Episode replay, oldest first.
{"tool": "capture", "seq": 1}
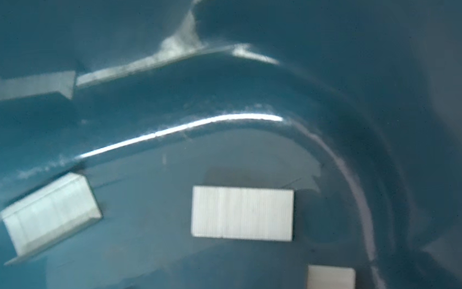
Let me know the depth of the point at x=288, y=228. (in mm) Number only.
91

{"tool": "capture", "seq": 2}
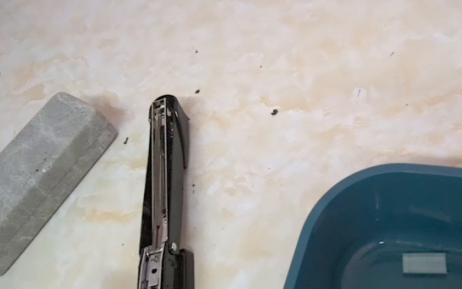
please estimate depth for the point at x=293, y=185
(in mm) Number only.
284

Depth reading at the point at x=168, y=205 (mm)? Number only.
288

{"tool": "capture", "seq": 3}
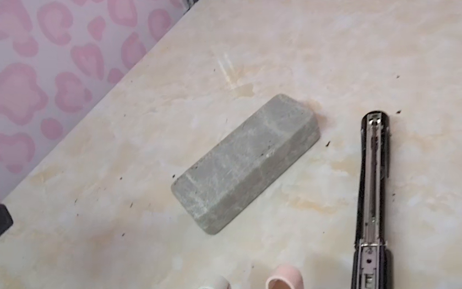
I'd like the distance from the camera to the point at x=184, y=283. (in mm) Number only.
354

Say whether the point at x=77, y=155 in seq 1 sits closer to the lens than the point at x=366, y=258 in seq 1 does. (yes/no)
No.

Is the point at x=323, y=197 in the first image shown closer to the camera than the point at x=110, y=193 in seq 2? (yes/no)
Yes.

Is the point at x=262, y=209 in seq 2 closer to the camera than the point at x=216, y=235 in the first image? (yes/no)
No.

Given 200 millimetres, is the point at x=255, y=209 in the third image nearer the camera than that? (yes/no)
No.

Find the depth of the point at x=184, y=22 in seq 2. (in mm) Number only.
464

